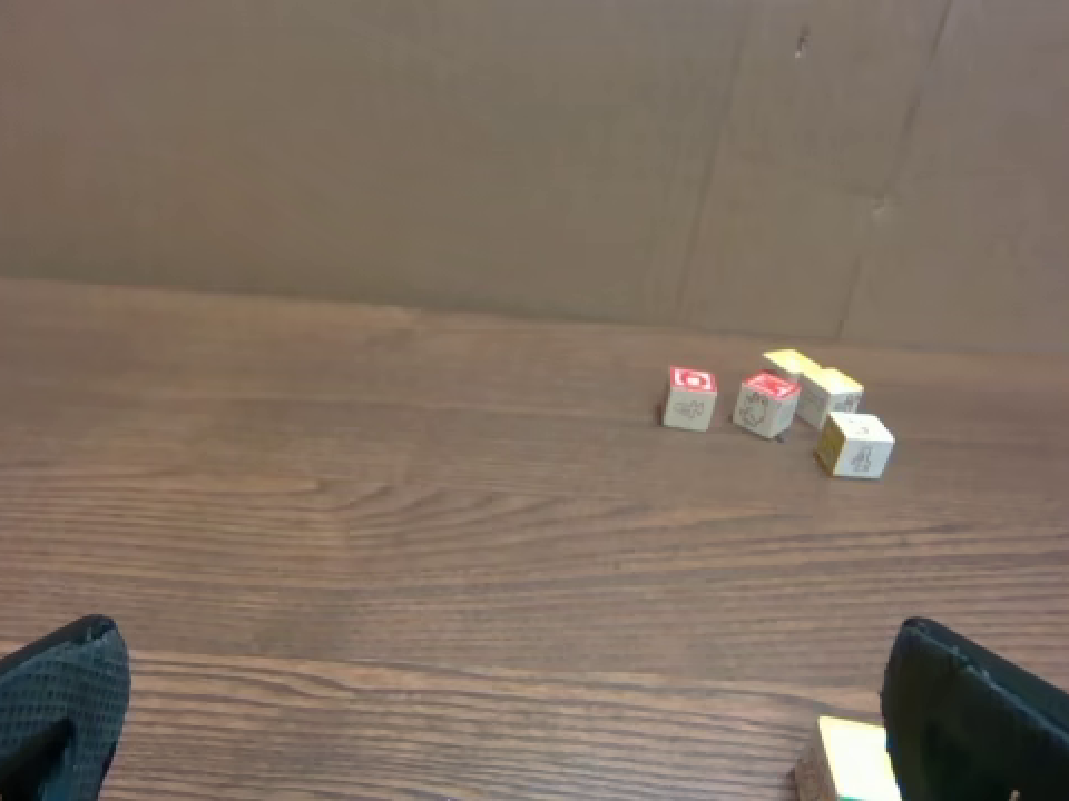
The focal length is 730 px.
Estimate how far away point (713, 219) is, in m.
0.585
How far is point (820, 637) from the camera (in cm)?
32.9
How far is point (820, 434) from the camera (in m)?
0.487
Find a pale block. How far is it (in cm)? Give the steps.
Pixel: (693, 390)
Edges: (685, 427), (696, 370)
Span in pixels = sqrt((696 - 685)**2 + (427 - 370)**2) = 58 px
True span ~ 3.8 cm
Depth = focal length * true span / span in pixels = 730 * 3.8 / 58 = 47.8 cm
